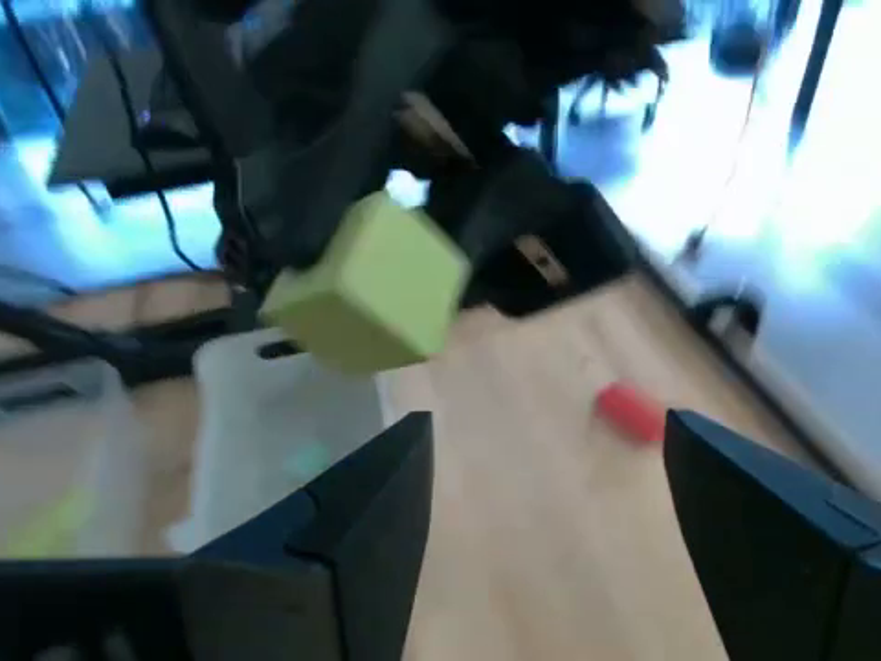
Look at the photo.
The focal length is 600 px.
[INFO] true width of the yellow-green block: 4.1 centimetres
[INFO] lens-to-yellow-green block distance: 12.6 centimetres
